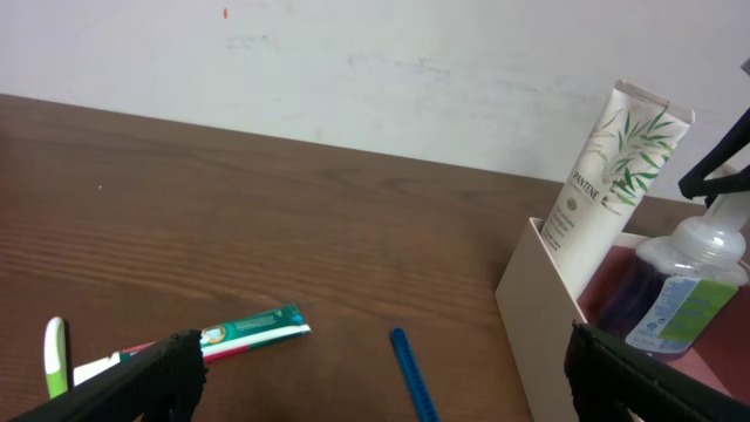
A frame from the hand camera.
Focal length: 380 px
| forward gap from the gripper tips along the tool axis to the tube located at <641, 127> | 6.5 in |
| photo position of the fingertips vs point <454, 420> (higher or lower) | Higher |
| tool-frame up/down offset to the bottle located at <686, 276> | 3.5 in down |
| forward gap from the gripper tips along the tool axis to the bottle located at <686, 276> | 6.1 in |
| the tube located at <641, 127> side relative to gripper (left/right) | Right |
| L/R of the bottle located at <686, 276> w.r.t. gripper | Right |
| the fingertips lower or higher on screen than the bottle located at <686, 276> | Lower |
